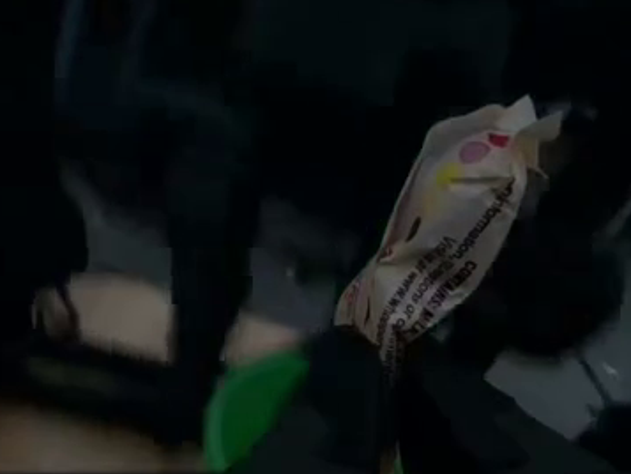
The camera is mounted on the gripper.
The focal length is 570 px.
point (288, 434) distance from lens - 6.6 centimeters.
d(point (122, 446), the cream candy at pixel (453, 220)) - 43.4 centimeters.
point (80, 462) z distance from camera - 43.1 centimeters.
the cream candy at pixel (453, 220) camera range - 9.4 centimeters.
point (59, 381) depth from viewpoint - 46.1 centimeters.
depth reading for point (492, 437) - 6.4 centimeters.
